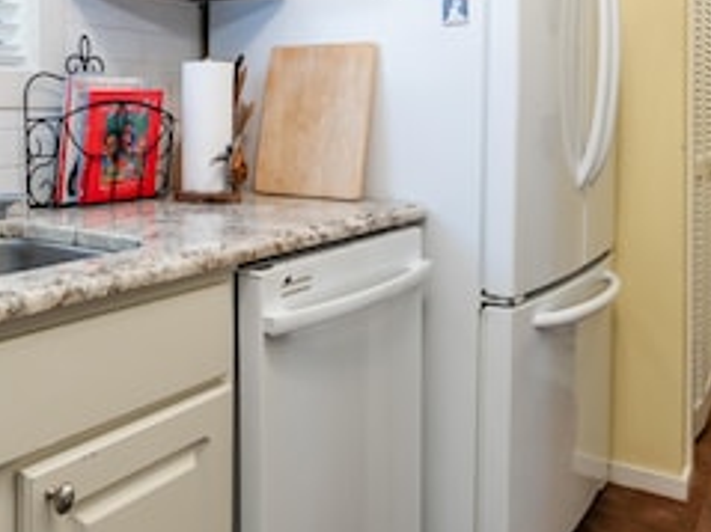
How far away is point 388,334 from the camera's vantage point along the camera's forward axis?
1758mm

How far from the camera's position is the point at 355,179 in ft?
6.32

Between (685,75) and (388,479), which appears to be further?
(685,75)

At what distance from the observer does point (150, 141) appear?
1.84 metres

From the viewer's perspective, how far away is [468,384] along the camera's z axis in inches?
77.0

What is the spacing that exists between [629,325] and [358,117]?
4.16ft

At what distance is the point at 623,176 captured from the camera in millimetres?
2692

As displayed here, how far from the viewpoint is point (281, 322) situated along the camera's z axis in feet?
4.50

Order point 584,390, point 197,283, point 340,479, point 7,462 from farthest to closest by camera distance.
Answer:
point 584,390, point 340,479, point 197,283, point 7,462

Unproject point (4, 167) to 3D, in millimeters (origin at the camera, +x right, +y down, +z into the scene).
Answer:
(-759, -208, 1662)

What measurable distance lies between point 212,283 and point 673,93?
182cm

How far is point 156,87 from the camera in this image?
6.65ft

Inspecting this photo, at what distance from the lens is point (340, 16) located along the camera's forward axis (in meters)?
1.97

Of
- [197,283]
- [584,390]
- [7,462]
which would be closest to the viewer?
[7,462]

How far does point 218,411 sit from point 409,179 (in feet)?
2.70

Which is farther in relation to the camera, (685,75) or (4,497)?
(685,75)

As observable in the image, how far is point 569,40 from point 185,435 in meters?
1.35

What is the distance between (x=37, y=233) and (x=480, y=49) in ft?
3.35

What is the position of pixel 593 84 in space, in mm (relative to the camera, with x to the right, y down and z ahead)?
(586, -475, 2190)

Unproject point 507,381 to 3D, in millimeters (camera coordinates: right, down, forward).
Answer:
(305, 232, 1923)

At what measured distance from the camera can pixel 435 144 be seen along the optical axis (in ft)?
6.25

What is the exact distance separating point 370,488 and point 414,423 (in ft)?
0.69
